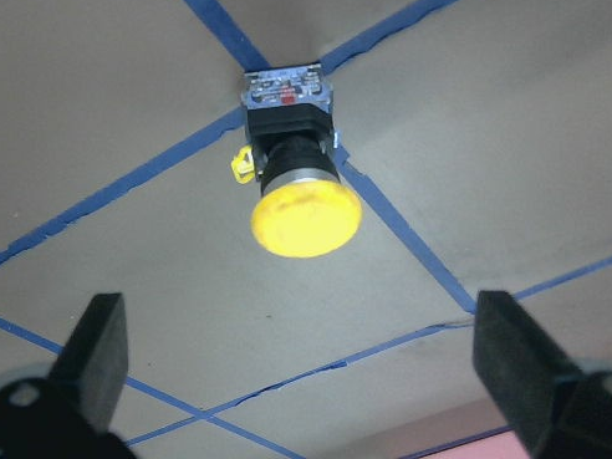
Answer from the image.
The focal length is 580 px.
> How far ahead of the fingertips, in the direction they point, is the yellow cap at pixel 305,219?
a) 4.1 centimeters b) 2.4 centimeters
a)
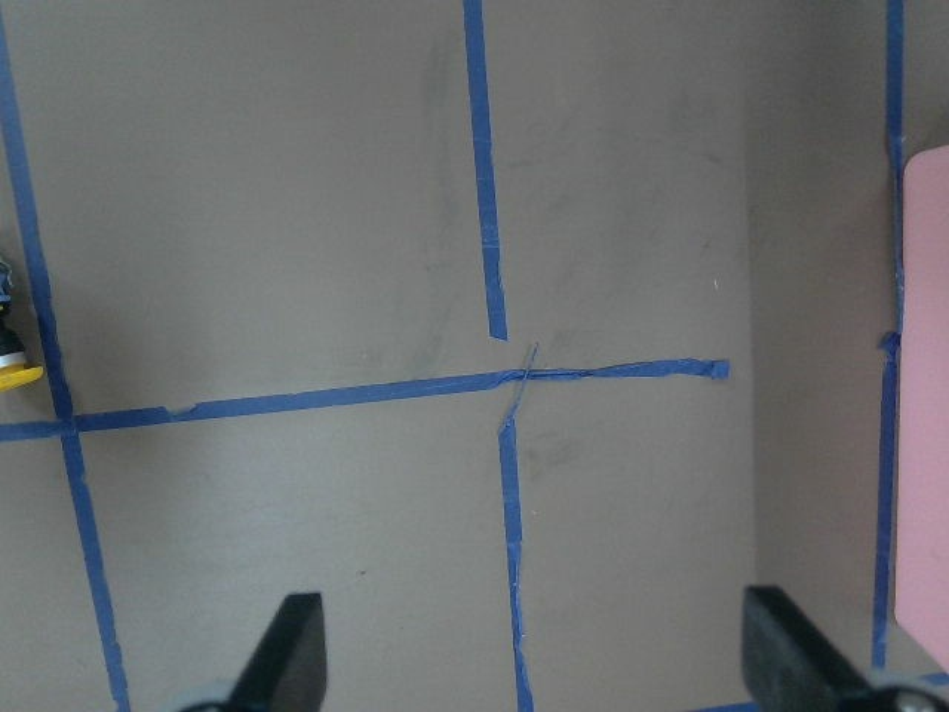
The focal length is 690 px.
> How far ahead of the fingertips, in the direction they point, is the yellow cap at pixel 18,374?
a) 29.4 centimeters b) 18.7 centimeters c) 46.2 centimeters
b)
